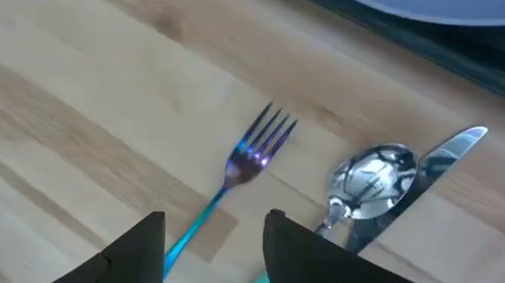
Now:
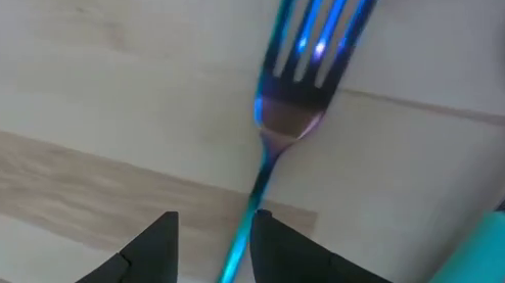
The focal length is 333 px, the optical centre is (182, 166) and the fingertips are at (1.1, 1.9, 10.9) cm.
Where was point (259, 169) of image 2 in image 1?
[218, 190]
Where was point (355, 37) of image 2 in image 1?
[276, 149]
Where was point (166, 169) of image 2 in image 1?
[174, 173]
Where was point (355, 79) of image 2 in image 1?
[272, 168]
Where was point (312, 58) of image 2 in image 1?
[257, 152]
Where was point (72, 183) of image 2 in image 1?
[122, 163]
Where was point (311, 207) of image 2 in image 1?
[236, 217]
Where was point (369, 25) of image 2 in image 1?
[283, 146]
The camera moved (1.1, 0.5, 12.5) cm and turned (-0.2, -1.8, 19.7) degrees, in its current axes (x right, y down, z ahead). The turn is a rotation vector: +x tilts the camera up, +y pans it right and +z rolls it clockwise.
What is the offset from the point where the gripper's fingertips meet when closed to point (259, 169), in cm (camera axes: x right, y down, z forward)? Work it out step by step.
Match in image 1: (218, 190)
Lens distortion: small
Without the rotation = (218, 190) rotated by (0.2, 1.8, -19.7) degrees = (234, 174)
Disparity in x = 234 - 259 = -25 px
Pixels from centre = 234 - 182 = 52 px
Depth = (focal length * move right - pixels from centre * move ahead) / disparity = (333 * 1.1 - 52 * 12.5) / (-25) = (366.3 - 650) / (-25) = -283.7 / (-25) = 11.3 cm
Right of the camera = (x - centre x) * depth / focal length = (259 - 182) * 11.3 / 333 = 2.6 cm
Down from the camera = (y - centre y) * depth / focal length = (169 - 166) * 11.3 / 333 = 0.1 cm
From the fingertips = (right, down, depth) - fingertips = (2.6, 0.1, 11.3) - (1.1, 1.9, 10.9) = (1.5, -1.8, 0.4) cm
Between the fingers? maybe
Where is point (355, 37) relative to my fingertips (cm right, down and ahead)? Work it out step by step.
Match in image 1: (276, 149)
Lens distortion: small
Without the rotation = (276, 149) rotated by (0.2, 1.8, -19.7) degrees = (276, 115)
Disparity in x = 276 - 355 = -79 px
Pixels from centre = 276 - 182 = 94 px
Depth = (focal length * move right - pixels from centre * move ahead) / disparity = (333 * 1.1 - 94 * 12.5) / (-79) = (366.3 - 1175) / (-79) = -808.7 / (-79) = 10.2 cm
Right of the camera = (x - centre x) * depth / focal length = (355 - 182) * 10.2 / 333 = 5.3 cm
Down from the camera = (y - centre y) * depth / focal length = (37 - 166) * 10.2 / 333 = -4.0 cm
From the fingertips = (right, down, depth) - fingertips = (5.3, -4.0, 10.2) - (1.1, 1.9, 10.9) = (4.2, -5.9, -0.7) cm
Between the fingers? no
